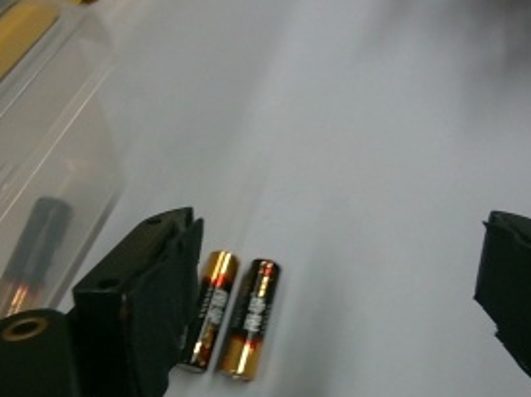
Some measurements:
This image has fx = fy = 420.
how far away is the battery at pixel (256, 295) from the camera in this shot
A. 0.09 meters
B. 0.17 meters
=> B
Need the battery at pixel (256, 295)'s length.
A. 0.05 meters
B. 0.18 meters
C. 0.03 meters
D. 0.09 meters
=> A
